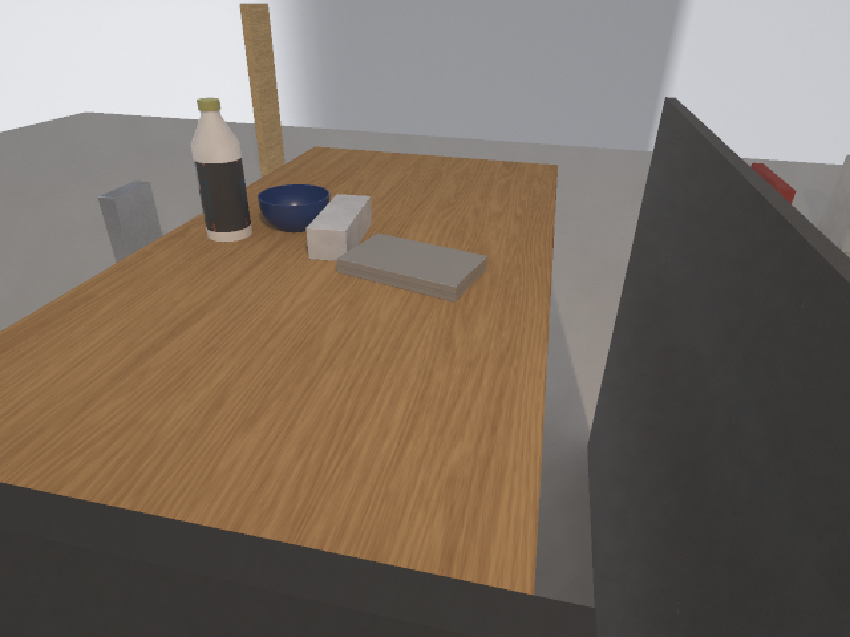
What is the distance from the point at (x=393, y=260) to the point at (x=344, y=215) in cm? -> 12.5
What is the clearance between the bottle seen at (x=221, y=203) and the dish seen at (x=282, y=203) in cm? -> 1.6
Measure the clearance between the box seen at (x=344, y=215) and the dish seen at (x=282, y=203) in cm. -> 0.7
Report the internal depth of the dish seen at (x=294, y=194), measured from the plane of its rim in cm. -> 4.7
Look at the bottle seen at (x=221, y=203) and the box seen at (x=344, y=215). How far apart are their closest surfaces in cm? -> 11.6
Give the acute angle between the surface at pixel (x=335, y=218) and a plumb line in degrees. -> 90
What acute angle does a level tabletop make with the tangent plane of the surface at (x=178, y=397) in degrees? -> 0
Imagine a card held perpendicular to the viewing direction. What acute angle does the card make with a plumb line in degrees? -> 30
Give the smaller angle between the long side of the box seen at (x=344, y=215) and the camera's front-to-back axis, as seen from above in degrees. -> 7
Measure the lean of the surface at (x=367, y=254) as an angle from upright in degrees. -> 90
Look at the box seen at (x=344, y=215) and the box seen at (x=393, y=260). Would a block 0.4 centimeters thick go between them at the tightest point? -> yes
